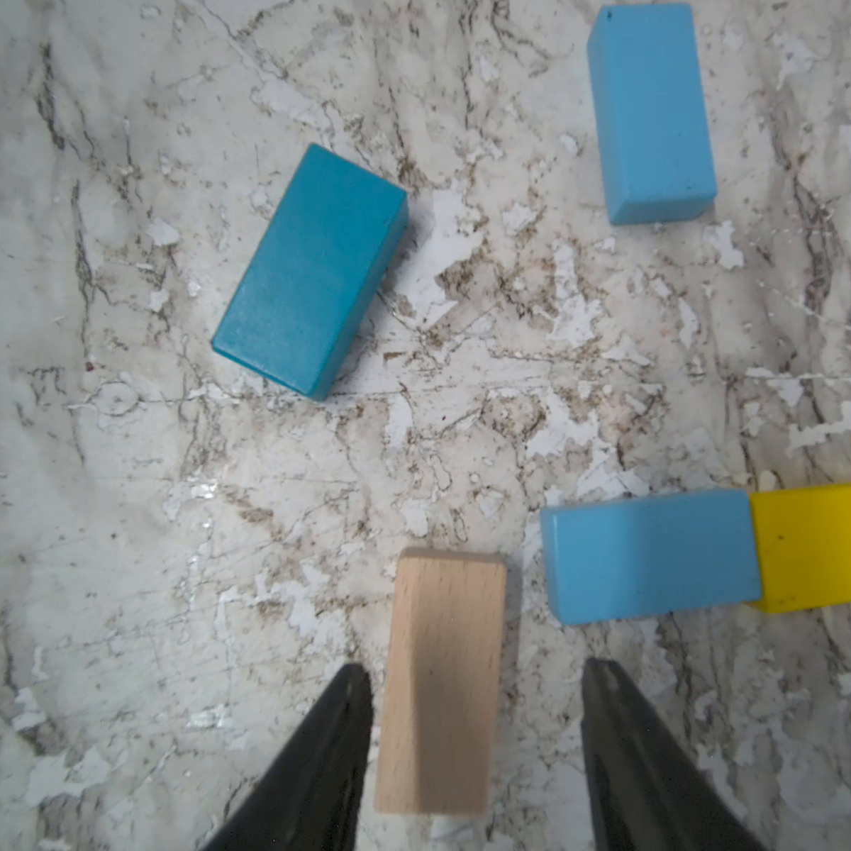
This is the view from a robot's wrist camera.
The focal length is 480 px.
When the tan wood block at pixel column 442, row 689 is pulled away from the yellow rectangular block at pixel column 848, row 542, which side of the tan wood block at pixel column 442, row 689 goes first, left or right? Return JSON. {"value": "left"}
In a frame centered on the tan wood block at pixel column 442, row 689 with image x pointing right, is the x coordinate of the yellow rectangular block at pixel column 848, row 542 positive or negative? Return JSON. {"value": "positive"}
